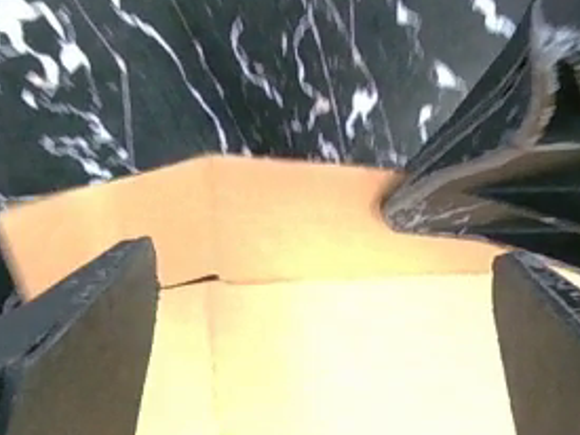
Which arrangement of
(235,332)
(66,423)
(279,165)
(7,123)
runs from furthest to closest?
(7,123), (235,332), (279,165), (66,423)

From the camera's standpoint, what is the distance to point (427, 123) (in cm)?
36.7

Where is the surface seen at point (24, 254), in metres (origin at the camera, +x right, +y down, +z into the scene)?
(-0.078, 0.010, 0.249)

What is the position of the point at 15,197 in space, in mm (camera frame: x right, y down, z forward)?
(-109, -9, 336)

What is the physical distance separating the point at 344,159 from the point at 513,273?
0.23 meters

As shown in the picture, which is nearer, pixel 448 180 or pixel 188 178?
pixel 448 180

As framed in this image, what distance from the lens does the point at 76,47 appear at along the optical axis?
1.128ft

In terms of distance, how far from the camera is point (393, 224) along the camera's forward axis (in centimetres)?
24.1

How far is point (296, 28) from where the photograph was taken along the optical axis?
0.36 meters

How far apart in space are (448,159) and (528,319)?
8.5 centimetres

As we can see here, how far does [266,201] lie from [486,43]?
178 millimetres

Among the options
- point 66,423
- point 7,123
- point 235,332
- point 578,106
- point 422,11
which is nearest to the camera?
point 66,423

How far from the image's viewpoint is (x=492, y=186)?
0.21 metres

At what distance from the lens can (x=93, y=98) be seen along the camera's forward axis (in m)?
0.34

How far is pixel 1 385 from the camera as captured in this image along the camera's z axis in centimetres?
8.8

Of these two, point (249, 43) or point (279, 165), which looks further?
point (249, 43)

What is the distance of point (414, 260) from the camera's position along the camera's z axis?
279mm

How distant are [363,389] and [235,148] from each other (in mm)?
114

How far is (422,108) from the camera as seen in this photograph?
1.203ft

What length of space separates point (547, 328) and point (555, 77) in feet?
0.15

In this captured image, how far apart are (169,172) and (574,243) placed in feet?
0.37

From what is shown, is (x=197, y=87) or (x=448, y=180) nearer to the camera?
(x=448, y=180)

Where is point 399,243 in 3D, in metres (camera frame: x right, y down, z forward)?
(0.036, 0.008, 0.268)
